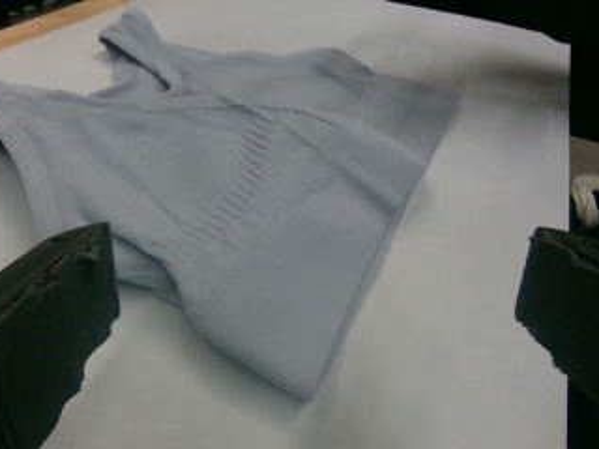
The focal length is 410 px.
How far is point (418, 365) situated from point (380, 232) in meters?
0.082

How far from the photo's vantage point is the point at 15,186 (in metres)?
0.249

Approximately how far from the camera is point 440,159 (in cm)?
30.1

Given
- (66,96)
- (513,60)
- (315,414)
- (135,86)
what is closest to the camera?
(315,414)

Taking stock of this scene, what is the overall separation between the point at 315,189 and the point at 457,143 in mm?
144

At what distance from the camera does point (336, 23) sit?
49.1 cm

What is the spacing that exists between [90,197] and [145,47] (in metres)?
0.226

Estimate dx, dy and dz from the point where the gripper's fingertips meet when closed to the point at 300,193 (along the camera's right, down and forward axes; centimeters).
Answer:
(-0.4, -2.5, 12.0)

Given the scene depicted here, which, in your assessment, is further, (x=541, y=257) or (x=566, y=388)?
(x=566, y=388)

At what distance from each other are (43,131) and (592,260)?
0.252 metres

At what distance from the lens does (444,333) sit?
0.200 meters

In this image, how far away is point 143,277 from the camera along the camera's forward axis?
0.190 m

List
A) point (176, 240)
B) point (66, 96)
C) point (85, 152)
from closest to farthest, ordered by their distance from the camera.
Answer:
point (176, 240), point (85, 152), point (66, 96)

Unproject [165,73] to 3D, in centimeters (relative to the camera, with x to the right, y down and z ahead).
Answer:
(-11.4, -12.9, 34.0)

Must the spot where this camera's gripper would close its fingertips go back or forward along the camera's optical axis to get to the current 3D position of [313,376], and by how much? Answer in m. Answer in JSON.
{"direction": "forward", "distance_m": 0.058}

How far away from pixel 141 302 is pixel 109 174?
2.78 inches

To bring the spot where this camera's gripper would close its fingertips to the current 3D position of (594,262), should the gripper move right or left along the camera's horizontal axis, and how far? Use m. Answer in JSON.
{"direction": "right", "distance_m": 0.048}

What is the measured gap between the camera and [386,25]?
497 millimetres

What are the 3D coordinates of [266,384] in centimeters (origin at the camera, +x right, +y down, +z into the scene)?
(-1.4, 6.9, 17.5)

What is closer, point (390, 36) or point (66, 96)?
point (66, 96)

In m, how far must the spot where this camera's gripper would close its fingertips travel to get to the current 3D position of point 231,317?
0.077

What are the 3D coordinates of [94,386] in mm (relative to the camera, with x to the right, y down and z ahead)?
(-87, 69, 167)

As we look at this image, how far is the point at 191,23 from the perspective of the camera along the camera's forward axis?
0.464m

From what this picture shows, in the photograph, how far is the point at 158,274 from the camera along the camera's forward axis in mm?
190

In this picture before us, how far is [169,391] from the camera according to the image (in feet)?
0.555

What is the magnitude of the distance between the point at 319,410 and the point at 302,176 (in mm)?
126
